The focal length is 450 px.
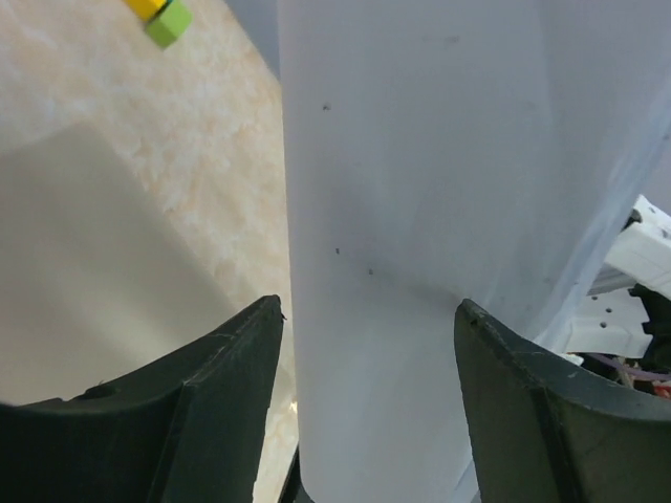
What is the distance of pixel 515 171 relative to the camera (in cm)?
14.2

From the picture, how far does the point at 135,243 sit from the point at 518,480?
1.192 ft

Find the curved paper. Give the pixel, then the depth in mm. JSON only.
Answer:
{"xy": [405, 189], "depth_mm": 146}

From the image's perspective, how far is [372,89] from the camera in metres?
0.137

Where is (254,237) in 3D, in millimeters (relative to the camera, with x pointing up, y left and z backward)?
(16, 89, -506)

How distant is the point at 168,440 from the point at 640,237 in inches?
15.29

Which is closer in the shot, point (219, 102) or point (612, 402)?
point (612, 402)

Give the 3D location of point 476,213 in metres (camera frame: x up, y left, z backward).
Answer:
(0.013, -0.047, -0.148)

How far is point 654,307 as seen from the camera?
455 mm

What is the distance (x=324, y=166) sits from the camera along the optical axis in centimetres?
14.9

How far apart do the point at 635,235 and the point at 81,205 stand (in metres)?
0.433

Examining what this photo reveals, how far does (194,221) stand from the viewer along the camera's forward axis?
442 mm

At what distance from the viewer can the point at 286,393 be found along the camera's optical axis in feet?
1.543

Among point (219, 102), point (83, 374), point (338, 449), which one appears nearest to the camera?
point (338, 449)

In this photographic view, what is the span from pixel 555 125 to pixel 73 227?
0.334 metres

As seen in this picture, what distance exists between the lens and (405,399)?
17.9cm

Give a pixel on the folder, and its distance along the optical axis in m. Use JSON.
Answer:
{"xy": [48, 263], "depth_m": 0.322}

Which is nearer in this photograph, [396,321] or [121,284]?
[396,321]

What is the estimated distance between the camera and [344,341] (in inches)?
6.81
